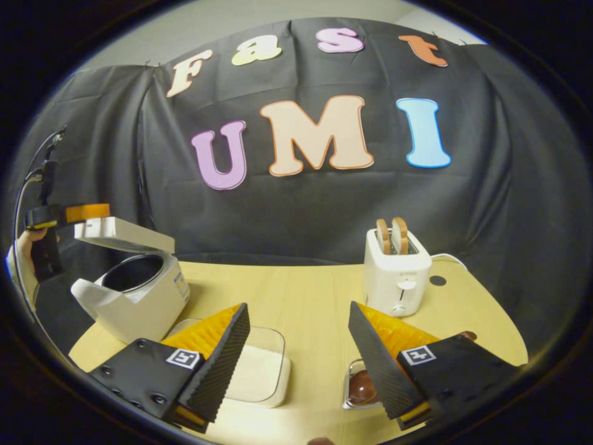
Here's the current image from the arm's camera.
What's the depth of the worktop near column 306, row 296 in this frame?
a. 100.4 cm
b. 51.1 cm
b
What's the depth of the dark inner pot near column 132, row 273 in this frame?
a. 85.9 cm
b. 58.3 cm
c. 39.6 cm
c
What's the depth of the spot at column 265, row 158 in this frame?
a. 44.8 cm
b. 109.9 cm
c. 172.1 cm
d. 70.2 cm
d
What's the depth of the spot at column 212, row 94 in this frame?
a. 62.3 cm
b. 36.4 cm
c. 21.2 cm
a
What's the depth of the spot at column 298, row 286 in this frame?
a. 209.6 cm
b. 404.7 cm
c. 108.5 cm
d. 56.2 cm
d
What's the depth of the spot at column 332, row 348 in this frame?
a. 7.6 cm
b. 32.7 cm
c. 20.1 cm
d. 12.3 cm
b
